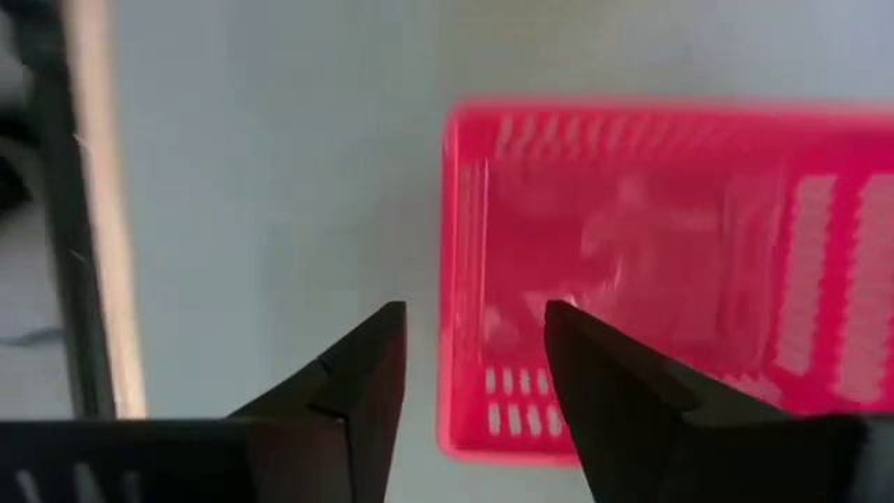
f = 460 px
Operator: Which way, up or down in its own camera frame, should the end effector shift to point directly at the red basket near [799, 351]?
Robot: down
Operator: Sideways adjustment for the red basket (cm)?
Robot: 13.6 to the right
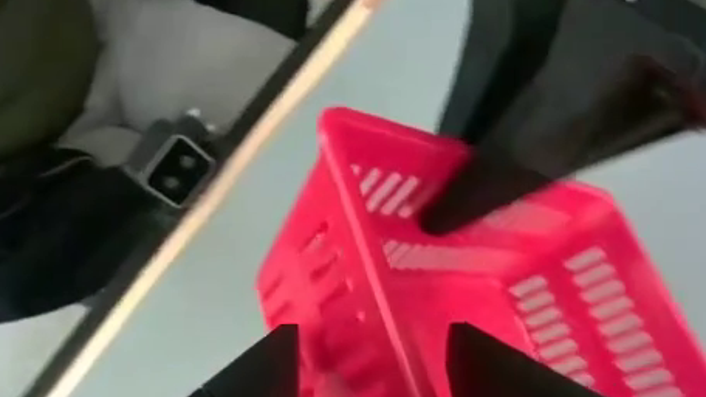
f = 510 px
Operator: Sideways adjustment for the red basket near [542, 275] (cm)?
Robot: 6.5 to the right
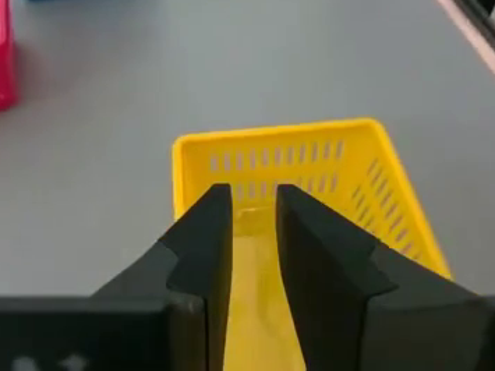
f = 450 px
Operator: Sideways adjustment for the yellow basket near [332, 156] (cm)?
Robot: 5.7 to the right
